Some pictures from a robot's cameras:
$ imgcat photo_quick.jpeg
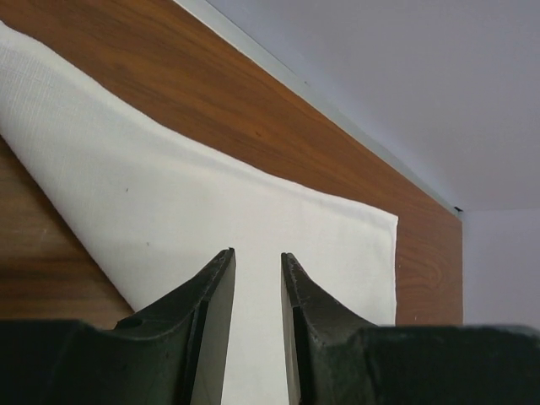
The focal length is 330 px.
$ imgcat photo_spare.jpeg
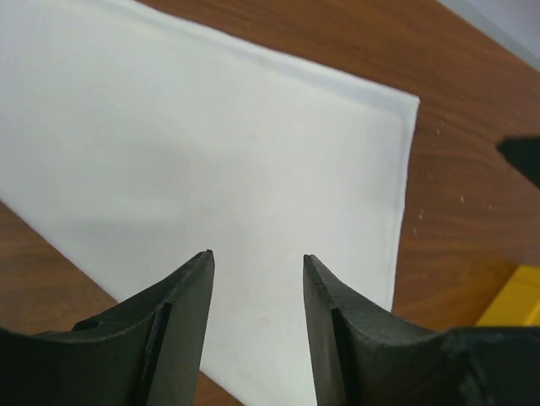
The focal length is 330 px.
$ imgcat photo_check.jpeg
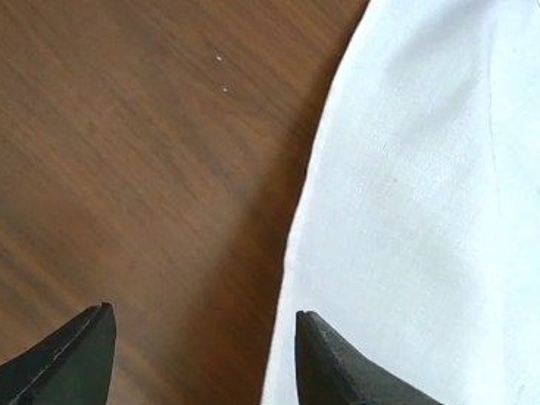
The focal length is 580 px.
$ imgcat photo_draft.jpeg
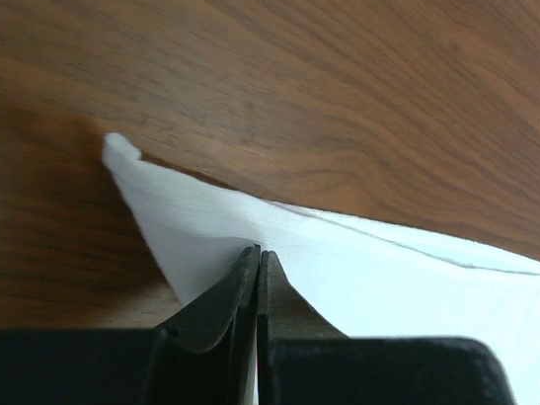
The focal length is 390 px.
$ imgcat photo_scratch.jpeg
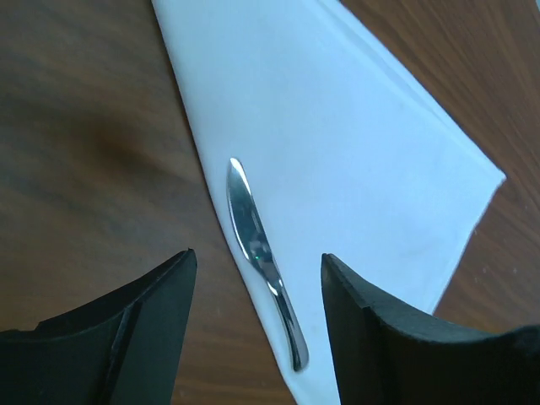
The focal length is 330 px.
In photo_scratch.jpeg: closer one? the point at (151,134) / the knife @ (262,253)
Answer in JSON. {"answer": "point at (151,134)"}
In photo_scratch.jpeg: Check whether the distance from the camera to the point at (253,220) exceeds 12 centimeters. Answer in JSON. {"answer": true}
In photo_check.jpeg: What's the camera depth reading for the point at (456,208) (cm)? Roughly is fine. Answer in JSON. {"answer_cm": 36}
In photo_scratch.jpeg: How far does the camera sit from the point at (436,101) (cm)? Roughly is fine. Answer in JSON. {"answer_cm": 31}
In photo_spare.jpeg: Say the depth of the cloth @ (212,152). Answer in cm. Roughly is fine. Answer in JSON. {"answer_cm": 25}
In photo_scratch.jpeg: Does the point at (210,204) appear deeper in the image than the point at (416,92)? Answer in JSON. {"answer": false}
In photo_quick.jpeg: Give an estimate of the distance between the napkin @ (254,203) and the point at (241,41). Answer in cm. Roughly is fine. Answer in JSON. {"answer_cm": 14}
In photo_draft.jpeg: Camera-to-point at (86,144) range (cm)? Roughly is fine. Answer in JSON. {"answer_cm": 12}
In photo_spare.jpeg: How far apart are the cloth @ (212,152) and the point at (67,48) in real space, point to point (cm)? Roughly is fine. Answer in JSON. {"answer_cm": 11}
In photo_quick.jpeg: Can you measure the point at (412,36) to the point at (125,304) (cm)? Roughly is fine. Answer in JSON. {"answer_cm": 30}
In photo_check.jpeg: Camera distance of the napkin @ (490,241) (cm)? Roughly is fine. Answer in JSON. {"answer_cm": 37}
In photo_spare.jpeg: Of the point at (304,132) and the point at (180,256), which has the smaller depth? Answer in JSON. {"answer": "point at (180,256)"}
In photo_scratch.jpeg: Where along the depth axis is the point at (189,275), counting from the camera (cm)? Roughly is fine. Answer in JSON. {"answer_cm": 14}
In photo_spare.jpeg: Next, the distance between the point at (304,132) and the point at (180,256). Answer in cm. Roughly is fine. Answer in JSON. {"answer_cm": 15}
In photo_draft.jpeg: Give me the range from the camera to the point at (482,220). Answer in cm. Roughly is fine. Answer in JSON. {"answer_cm": 24}
